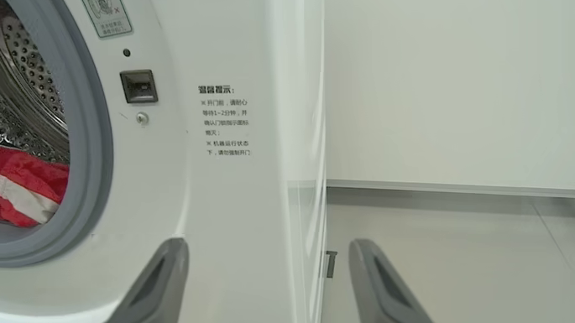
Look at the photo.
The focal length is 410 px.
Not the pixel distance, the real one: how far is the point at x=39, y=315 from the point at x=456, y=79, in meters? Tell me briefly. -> The point at x=39, y=315 and the point at x=456, y=79 are 0.741m apart.
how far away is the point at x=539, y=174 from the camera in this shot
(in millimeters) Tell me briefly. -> The estimated depth of the point at x=539, y=174 from the camera is 846mm.
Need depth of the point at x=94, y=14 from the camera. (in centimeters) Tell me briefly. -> The camera is separated from the point at x=94, y=14 by 24.3cm.
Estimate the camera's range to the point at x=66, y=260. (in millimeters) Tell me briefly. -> The depth of the point at x=66, y=260 is 342mm.
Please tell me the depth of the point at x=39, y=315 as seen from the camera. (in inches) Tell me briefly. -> Seen from the camera, the point at x=39, y=315 lies at a depth of 14.8in.
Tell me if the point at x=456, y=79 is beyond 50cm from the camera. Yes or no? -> Yes.
